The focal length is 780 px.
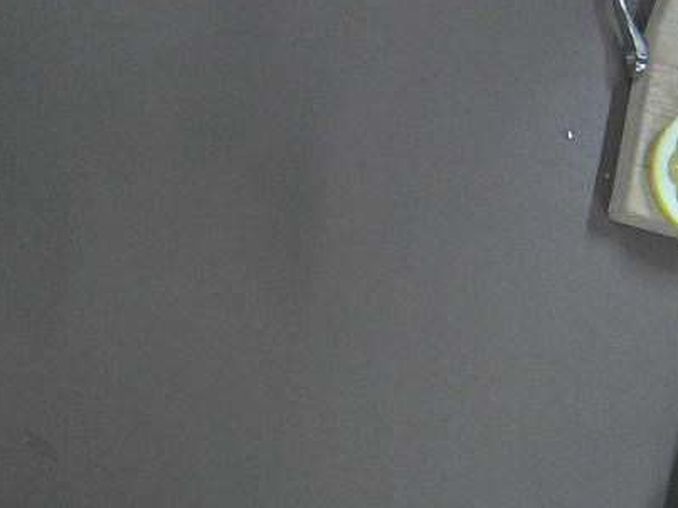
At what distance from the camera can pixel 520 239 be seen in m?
0.315

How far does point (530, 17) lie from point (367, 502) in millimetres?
208

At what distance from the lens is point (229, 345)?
298mm

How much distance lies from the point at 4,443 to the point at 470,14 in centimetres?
24.4

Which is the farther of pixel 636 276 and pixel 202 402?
pixel 636 276

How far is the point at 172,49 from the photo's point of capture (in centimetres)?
31.2

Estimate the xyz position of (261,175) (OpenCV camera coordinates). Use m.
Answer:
(-0.030, -0.030, 0.309)

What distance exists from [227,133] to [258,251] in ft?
0.154

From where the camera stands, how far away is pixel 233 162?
1.012 feet

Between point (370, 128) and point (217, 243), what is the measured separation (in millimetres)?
75

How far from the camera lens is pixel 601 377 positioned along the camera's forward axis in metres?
0.310

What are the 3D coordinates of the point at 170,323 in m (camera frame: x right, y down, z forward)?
(-0.063, 0.026, 0.297)

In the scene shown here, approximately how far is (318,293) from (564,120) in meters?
0.125

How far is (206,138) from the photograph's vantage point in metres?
0.309

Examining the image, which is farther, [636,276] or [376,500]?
[636,276]

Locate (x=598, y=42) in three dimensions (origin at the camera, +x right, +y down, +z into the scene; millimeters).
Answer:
(109, -89, 331)

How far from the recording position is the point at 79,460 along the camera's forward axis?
0.287 m

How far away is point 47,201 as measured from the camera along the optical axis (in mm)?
300

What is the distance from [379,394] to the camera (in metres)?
0.301

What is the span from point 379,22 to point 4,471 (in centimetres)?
22.2
